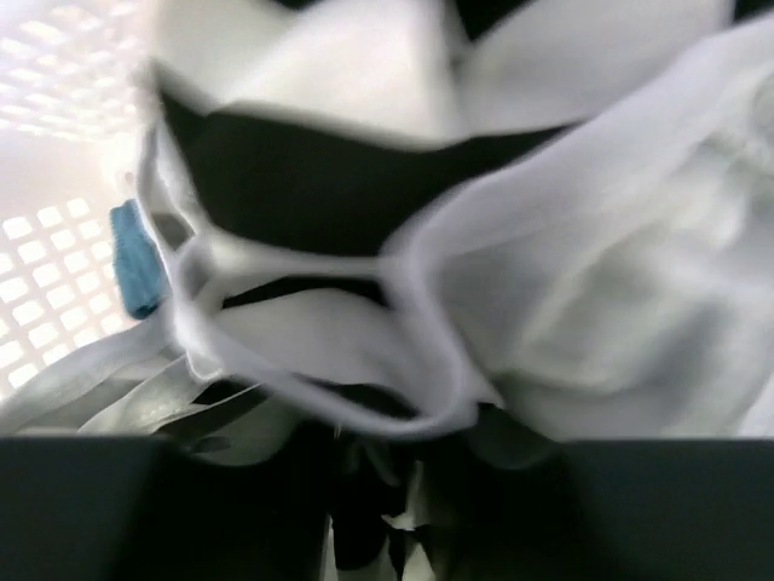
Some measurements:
[request] Estimate the distance between the fingertips and the white plastic basket near column 70, row 55.
[reply] Approx. 121 millimeters
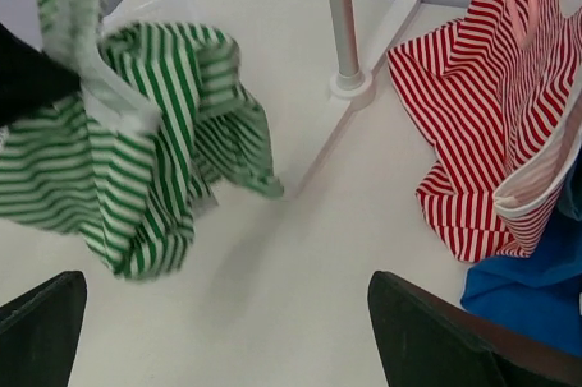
[request] Estimate the distance between the fingertips and the cloth near column 495, row 196.
[reply] Approx. 257 millimeters
